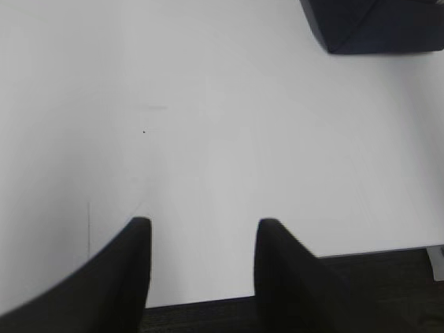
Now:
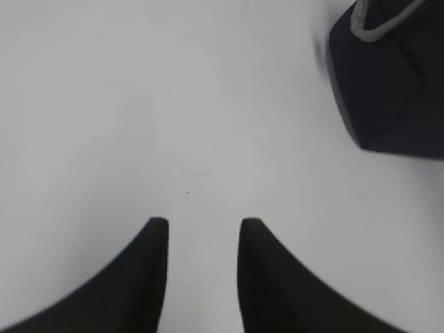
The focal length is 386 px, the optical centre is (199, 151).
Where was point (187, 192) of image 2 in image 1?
[146, 135]
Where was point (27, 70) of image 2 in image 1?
out of view
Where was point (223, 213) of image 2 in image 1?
[188, 152]
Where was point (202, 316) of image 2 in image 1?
[179, 265]
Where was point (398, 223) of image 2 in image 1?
[372, 133]
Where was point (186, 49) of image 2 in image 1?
out of view
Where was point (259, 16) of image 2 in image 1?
out of view
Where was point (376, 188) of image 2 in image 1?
[348, 97]
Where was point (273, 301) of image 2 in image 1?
on the gripper
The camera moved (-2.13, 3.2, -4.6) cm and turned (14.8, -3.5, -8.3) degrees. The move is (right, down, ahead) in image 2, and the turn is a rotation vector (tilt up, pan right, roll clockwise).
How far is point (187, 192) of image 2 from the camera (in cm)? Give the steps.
Match in image 1: (146, 135)
Lens distortion: small
Corrected for the turn = (146, 135) rotated by (-14.8, 3.5, 8.3) degrees = (165, 230)
Parallax in y = 230 − 192 = 38 px
Pixels from centre = 230 − 151 = 79 px
Depth = (focal length × move down − pixels from centre × move ahead) / parallax = (386 × 3.2 − 79 × (-4.6)) / 38 = (1235.2 − (-363.4)) / 38 = 1598.6 / 38 = 42.1 cm
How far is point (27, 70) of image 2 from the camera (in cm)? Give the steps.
Match in image 1: out of view, so can't triangulate
Depth by eye ≈ 50.7 cm
